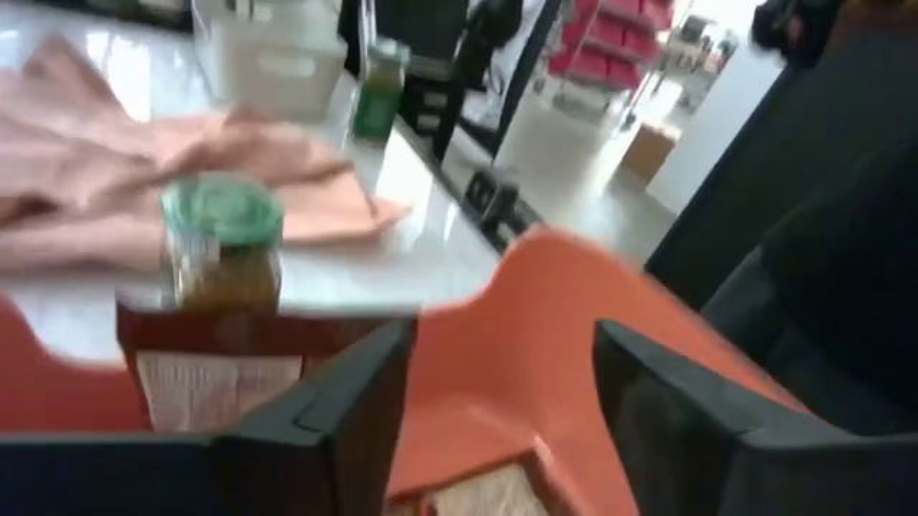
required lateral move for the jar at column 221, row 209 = left
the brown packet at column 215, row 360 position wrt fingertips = 8 centimeters to the left / 2 centimeters down / 2 centimeters forward
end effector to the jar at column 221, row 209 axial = 9 centimeters
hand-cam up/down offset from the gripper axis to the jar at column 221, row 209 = 1 centimeter up
